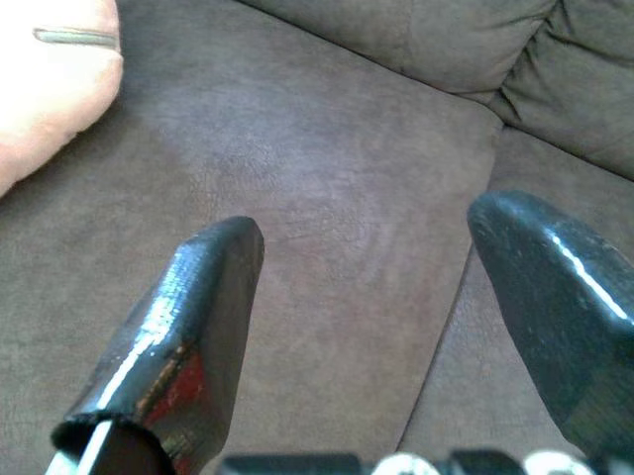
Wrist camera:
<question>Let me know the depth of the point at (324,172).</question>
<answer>33.3 centimeters</answer>
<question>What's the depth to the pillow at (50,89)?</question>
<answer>25.5 centimeters</answer>
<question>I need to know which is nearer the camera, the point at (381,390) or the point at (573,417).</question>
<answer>the point at (573,417)</answer>
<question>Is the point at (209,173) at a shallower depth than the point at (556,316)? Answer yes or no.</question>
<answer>no</answer>
